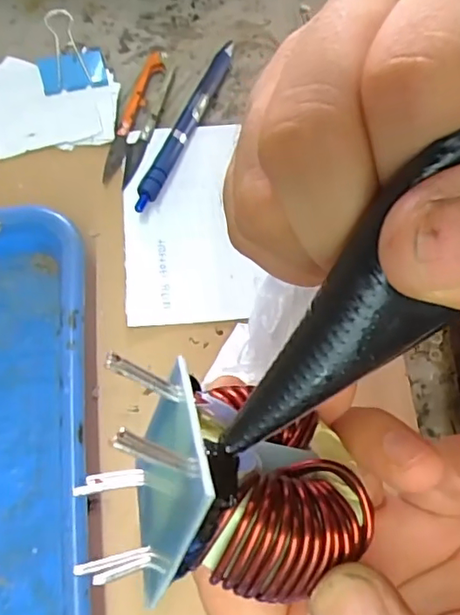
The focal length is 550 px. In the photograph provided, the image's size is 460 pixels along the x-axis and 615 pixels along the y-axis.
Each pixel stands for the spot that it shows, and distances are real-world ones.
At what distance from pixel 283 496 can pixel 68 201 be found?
28.0cm

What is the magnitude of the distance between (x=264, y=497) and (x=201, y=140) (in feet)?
0.96

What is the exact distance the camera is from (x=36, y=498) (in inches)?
11.18

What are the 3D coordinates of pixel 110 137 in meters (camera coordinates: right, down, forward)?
(-0.075, -0.106, 0.345)

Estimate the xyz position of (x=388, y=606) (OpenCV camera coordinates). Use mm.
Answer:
(25, 47, 86)

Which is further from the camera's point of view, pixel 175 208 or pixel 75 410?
pixel 175 208

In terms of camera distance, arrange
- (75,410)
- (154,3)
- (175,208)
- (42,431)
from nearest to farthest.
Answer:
1. (75,410)
2. (42,431)
3. (175,208)
4. (154,3)

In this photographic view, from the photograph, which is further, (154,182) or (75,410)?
(154,182)

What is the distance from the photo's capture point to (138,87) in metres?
0.36

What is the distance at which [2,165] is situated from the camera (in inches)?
13.52

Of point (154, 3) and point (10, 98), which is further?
point (154, 3)

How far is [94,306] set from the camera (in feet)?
1.05

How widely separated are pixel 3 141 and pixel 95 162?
0.06 m

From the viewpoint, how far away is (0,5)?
0.39 m

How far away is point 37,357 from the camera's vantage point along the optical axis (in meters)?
0.30

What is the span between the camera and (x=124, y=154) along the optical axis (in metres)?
0.34

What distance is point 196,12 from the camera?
0.39m

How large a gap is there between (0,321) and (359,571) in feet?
0.88

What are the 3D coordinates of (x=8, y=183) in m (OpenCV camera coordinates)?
(-0.135, -0.076, 0.338)

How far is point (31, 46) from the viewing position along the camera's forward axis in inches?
14.71

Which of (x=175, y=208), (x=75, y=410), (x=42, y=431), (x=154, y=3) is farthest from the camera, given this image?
(x=154, y=3)

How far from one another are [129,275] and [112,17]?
0.20 meters

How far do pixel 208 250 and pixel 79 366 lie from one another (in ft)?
0.34
